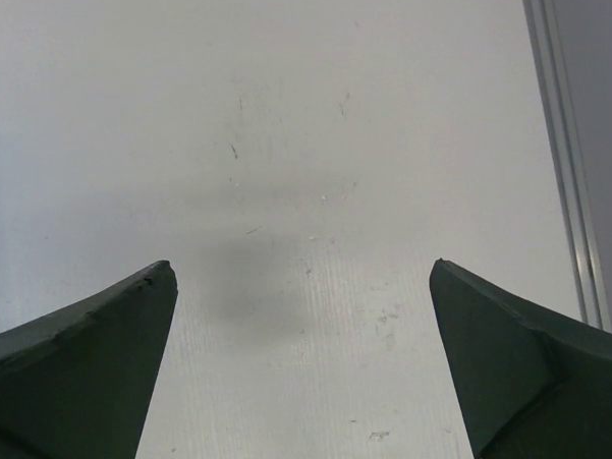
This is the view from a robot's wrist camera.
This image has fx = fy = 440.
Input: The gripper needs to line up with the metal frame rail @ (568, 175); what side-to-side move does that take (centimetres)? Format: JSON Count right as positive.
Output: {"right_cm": 24.5}
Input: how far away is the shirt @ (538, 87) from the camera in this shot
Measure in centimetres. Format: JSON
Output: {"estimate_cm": null}
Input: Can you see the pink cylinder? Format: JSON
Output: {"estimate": false}
